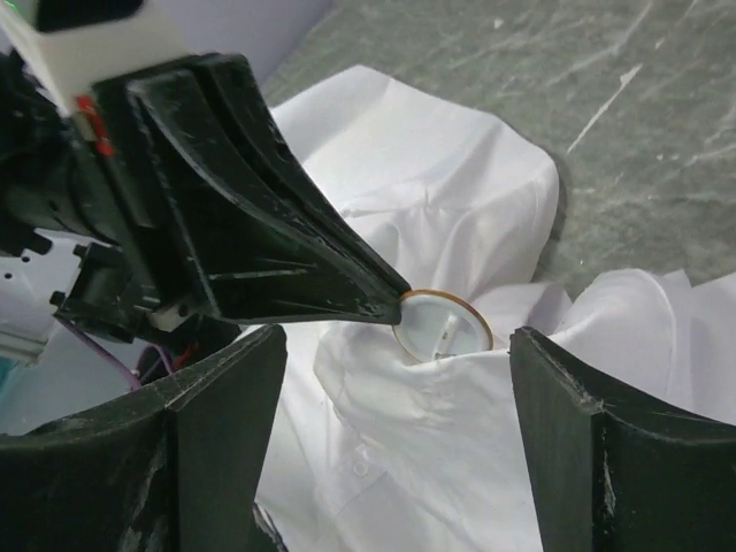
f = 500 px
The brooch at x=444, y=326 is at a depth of 196 mm.
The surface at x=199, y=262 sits 205 mm from the camera.
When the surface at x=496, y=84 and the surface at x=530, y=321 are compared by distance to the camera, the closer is the surface at x=530, y=321.
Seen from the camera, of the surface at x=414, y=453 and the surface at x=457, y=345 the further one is the surface at x=414, y=453.
